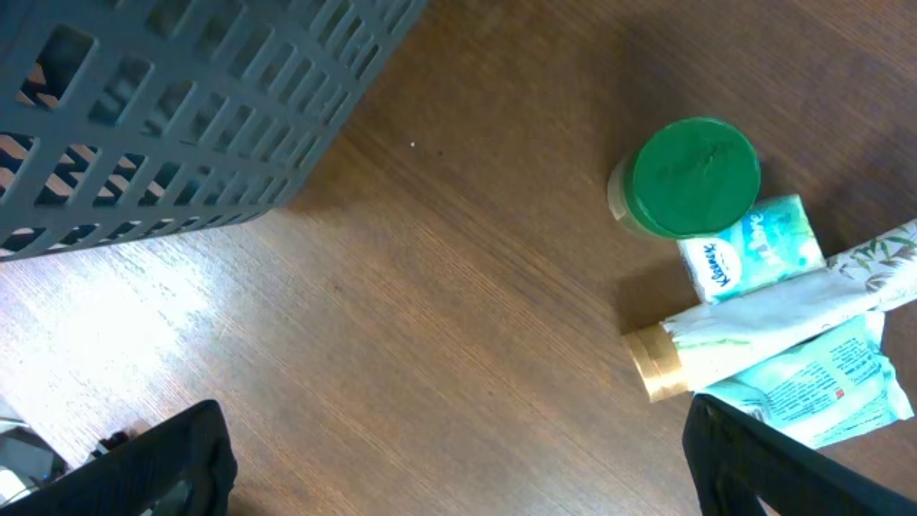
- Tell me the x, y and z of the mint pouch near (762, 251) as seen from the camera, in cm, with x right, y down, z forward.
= (19.4, -0.5, 29.7)
